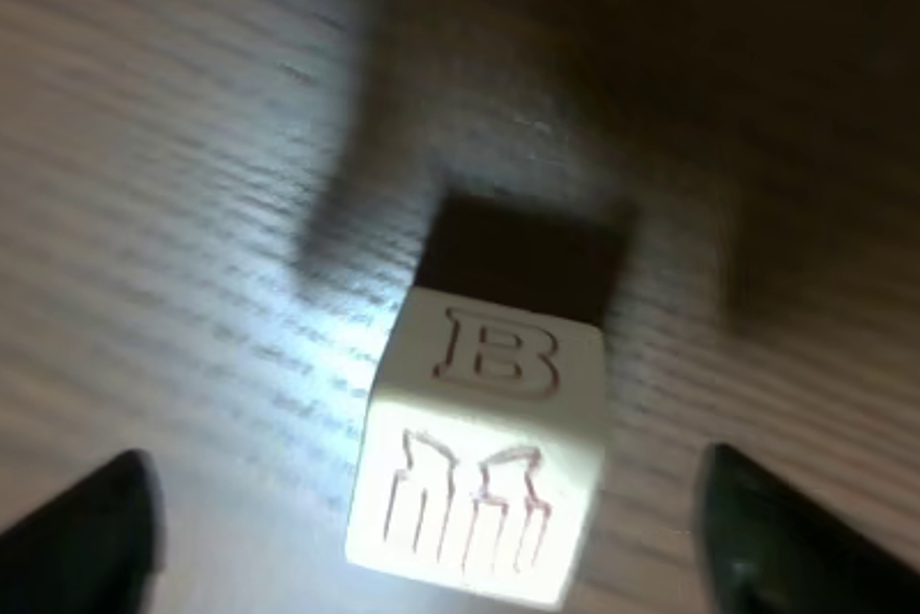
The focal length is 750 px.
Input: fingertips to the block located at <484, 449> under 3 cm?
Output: yes
